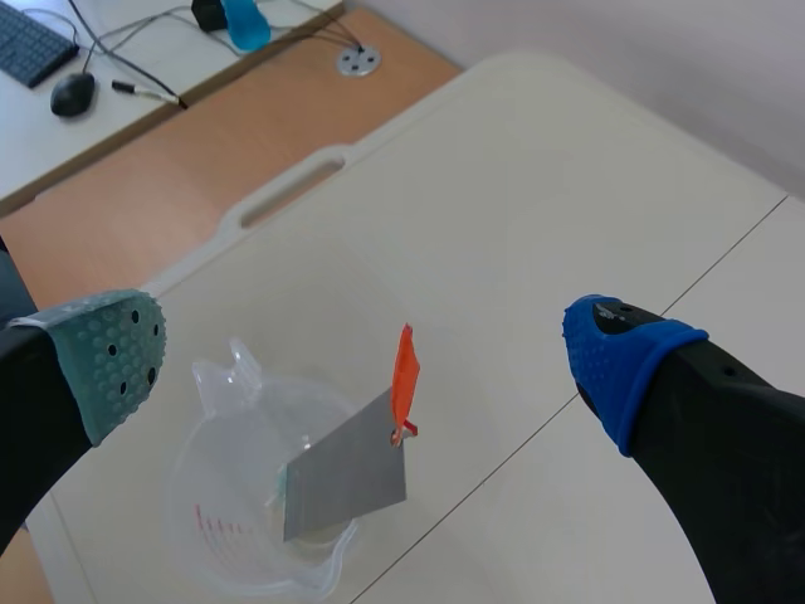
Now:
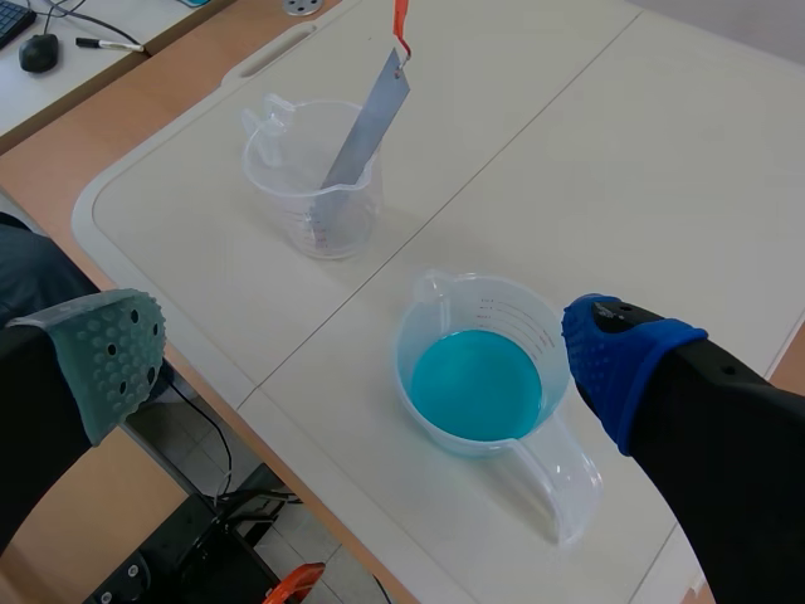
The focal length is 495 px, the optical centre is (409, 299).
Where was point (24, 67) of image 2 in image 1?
[54, 110]
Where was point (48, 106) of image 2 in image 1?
[70, 159]
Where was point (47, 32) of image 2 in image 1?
[85, 70]
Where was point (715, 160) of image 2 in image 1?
out of view
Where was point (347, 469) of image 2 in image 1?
out of view
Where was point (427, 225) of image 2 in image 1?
[440, 524]
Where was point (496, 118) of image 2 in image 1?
[560, 351]
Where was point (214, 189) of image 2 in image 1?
[177, 401]
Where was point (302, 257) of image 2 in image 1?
[267, 542]
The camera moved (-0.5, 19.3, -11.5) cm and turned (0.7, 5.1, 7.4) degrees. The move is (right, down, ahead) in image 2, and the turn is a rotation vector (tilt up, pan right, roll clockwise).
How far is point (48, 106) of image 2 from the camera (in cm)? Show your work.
Same point in image 1: (70, 159)
Lens distortion: small
Without the rotation = (70, 159) rotated by (-0.7, -5.1, -7.4) degrees = (-14, 207)
Disparity in y = 207 − 106 = 101 px
Pixels from centre = 207 − 299 = -92 px
Depth = (focal length × move down − pixels from centre × move ahead) ÷ disparity = (495 × 19.3 − (-92) × (-11.5)) ÷ 101 = (9553.5 − 1058) ÷ 101 = 8495.5 ÷ 101 = 84.1 cm
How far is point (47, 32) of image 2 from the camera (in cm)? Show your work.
Same point in image 1: (85, 70)
Lens distortion: small
Without the rotation = (85, 70) rotated by (-0.7, -5.1, -7.4) degrees = (-9, 111)
Disparity in y = 111 − 32 = 79 px
Pixels from centre = 111 − 299 = -188 px
Depth = (focal length × move down − pixels from centre × move ahead) ÷ disparity = (495 × 19.3 − (-188) × (-11.5)) ÷ 79 = (9553.5 − 2162) ÷ 79 = 7391.5 ÷ 79 = 93.6 cm
